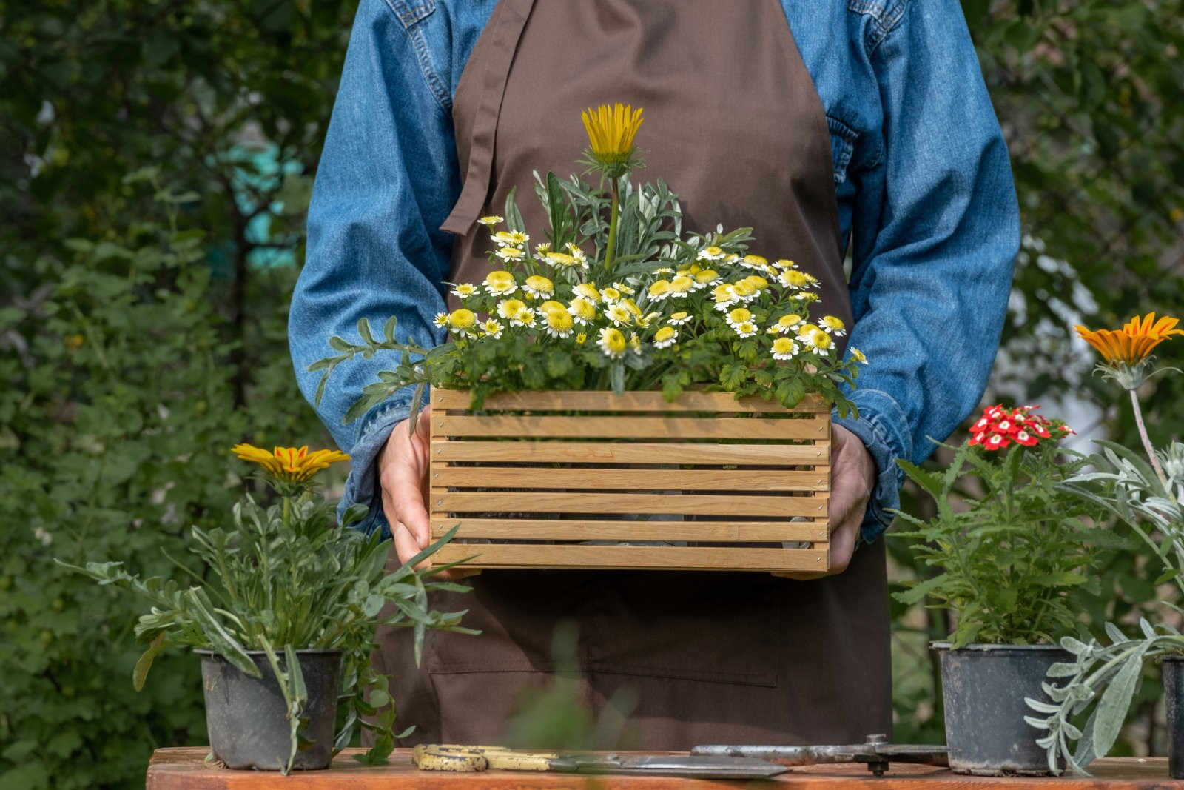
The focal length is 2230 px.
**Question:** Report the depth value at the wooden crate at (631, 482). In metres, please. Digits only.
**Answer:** 1.71

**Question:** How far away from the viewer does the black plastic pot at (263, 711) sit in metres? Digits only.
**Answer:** 1.62

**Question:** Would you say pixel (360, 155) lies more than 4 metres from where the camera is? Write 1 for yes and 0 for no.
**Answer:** 0

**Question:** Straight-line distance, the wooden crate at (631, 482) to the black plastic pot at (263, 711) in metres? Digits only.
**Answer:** 0.33

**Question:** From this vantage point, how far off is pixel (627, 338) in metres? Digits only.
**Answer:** 1.72

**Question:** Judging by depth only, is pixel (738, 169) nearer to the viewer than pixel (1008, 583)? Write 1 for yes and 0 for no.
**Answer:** 0

